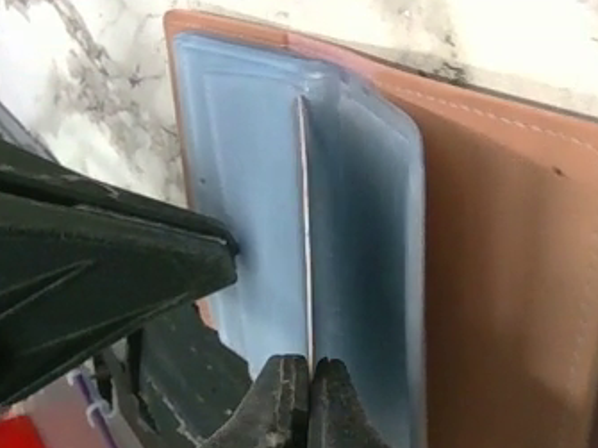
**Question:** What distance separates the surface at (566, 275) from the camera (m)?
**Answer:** 0.124 m

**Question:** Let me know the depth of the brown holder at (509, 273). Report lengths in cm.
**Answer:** 13.5 cm

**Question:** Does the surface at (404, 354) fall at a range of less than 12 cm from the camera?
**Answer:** No

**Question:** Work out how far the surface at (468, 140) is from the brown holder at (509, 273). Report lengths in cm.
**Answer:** 2.5 cm

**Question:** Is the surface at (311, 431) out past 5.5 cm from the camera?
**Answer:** Yes

